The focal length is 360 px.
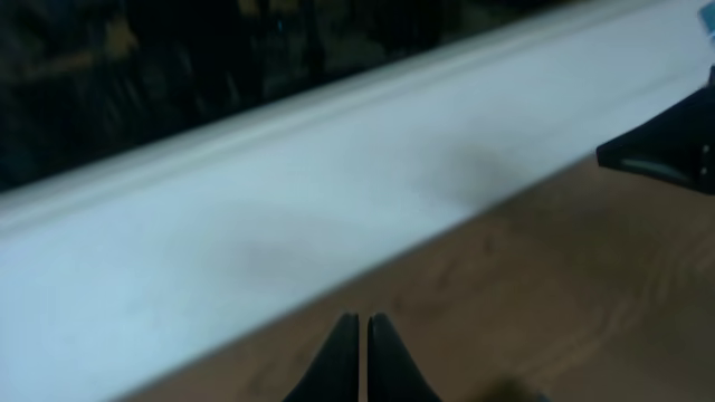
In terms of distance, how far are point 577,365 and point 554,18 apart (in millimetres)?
654

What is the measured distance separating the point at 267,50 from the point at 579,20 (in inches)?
24.27

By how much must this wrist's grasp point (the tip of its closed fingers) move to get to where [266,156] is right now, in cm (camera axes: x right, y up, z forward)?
(-14.2, 10.2, 45.7)

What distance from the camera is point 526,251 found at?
0.772 meters

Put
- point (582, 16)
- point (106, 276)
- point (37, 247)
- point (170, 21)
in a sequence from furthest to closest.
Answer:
point (582, 16) → point (170, 21) → point (106, 276) → point (37, 247)

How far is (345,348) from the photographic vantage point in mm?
71

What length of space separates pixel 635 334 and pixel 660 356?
44 mm

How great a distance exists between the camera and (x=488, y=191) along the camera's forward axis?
855 mm

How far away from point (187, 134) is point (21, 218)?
0.224 meters

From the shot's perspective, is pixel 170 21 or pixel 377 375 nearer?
pixel 377 375

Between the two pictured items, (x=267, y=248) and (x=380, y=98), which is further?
(x=267, y=248)

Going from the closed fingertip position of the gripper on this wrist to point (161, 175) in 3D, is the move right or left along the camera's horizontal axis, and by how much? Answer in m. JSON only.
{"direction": "left", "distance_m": 0.274}

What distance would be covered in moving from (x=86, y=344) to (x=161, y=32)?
20.01 inches

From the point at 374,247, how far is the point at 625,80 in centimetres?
75.0

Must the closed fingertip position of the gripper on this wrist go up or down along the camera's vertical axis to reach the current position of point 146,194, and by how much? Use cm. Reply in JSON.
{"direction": "up", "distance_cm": 4.3}

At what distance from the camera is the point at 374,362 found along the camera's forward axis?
0.067m

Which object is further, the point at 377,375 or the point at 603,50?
the point at 603,50

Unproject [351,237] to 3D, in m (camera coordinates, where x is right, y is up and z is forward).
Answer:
(-0.018, -0.070, 0.718)

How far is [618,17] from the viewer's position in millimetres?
763

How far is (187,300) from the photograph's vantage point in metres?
0.614

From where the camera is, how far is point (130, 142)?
0.614 metres

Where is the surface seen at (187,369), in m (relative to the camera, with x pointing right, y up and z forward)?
(-0.321, -0.310, 0.665)

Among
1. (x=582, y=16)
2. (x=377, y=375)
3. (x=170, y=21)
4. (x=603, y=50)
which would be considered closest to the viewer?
(x=377, y=375)

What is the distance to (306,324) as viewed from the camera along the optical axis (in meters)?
0.706

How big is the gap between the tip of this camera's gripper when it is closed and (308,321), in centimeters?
65.4

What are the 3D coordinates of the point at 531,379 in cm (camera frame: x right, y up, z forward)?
(27.8, -29.0, 58.7)

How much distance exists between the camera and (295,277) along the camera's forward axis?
70.1 cm
